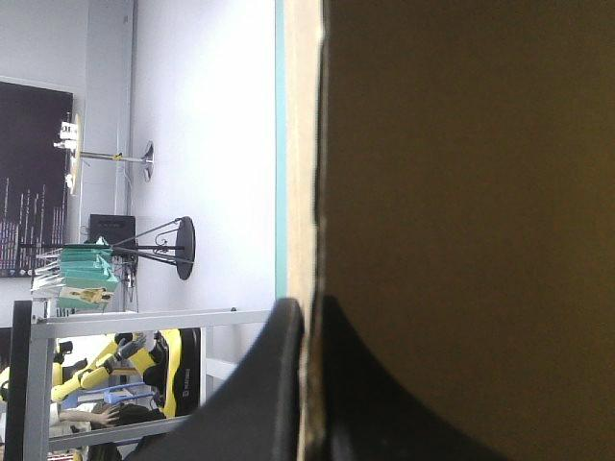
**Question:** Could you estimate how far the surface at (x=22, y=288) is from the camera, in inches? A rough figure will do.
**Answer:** approximately 129 in

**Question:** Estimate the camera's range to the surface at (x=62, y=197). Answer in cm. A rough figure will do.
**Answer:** approximately 357 cm

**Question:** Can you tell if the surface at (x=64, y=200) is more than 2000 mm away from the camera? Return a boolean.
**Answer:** true

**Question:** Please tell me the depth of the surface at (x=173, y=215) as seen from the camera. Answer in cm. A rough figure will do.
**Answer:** approximately 323 cm

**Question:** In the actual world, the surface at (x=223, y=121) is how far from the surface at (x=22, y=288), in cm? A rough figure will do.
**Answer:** approximately 190 cm

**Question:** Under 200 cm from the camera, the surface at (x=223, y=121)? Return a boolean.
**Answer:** false

